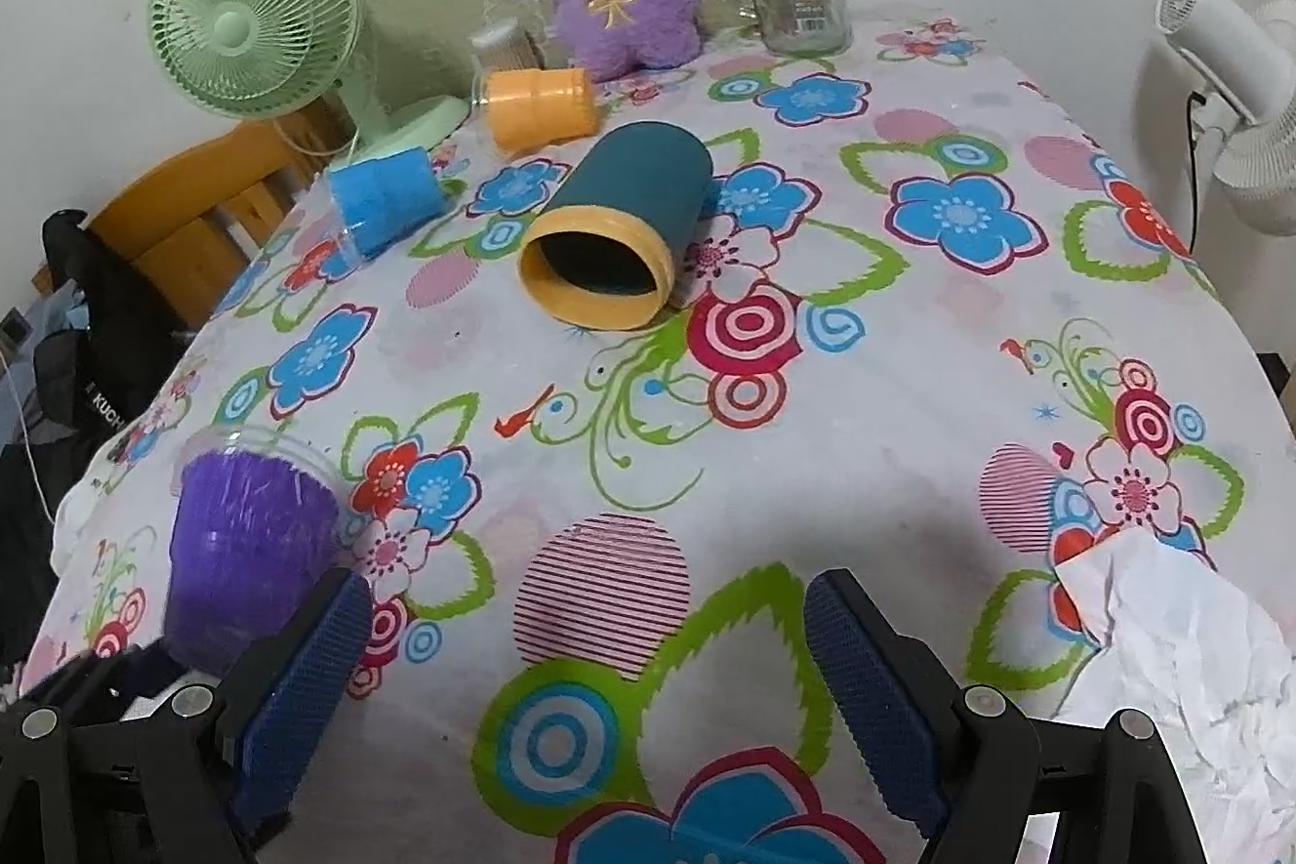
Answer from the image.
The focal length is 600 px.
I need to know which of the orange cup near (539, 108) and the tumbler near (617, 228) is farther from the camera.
the orange cup
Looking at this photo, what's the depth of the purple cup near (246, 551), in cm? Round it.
The depth is 18 cm.
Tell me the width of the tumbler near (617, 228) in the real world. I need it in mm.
Just about 63 mm.
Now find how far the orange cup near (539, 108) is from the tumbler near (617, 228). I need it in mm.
Around 229 mm.
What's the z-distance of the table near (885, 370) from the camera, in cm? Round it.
Approximately 20 cm.
